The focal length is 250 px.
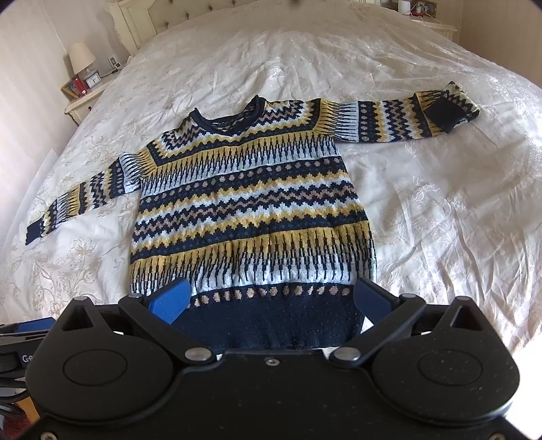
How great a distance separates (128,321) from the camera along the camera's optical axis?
0.241 feet

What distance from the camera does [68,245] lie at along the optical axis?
0.413 meters

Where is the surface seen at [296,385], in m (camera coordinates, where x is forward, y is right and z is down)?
(0.047, 0.005, 0.036)

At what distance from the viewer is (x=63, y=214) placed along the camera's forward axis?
1.489 ft

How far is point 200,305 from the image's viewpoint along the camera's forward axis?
0.314m

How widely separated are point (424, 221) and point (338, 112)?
0.964ft

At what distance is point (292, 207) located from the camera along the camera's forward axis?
1.231 feet

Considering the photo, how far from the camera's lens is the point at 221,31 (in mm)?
1016

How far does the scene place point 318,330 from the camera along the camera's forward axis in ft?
0.942

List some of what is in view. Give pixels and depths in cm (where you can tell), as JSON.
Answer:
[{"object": "lamp", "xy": [81, 56]}, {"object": "hem", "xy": [267, 325], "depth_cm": 29.8}, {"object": "tufted headboard", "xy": [146, 17]}]

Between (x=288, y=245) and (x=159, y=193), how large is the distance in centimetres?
27.5

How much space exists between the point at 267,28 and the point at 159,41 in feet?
2.209

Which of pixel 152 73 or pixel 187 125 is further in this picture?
pixel 152 73

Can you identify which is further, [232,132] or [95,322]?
[232,132]

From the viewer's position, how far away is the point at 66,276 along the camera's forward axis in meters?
0.360

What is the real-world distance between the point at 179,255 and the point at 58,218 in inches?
15.64

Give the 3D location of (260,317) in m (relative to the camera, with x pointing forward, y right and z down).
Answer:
(0.302, -0.017, 0.120)

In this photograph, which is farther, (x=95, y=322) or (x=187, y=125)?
(x=187, y=125)
